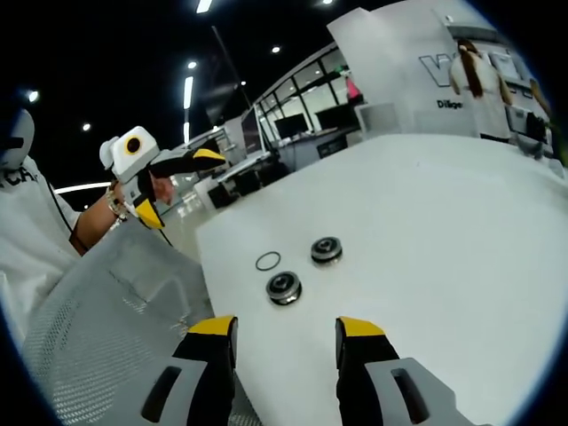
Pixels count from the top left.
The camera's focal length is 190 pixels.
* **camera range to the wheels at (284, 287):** 0.21 meters
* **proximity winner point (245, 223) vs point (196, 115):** point (245, 223)
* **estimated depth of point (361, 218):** 0.31 meters
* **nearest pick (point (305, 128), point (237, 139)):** point (305, 128)
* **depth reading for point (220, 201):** 3.85 meters
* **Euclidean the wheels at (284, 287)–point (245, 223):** 0.30 meters
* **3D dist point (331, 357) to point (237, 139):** 5.20 meters
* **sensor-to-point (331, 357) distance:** 0.14 meters
